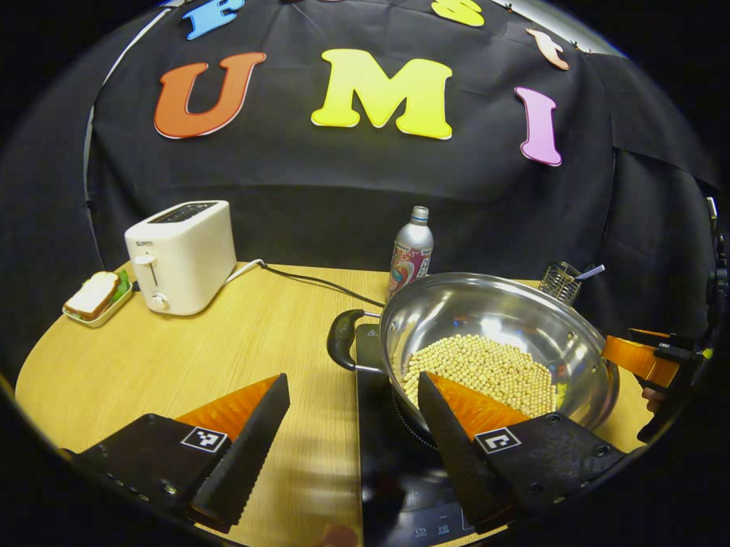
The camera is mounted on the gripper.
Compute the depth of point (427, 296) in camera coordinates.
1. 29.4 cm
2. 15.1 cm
1. 29.4 cm
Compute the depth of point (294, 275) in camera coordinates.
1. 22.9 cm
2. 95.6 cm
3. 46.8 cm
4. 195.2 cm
3. 46.8 cm
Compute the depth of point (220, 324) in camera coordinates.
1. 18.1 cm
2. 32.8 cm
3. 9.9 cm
2. 32.8 cm
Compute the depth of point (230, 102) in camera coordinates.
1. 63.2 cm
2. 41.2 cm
2. 41.2 cm
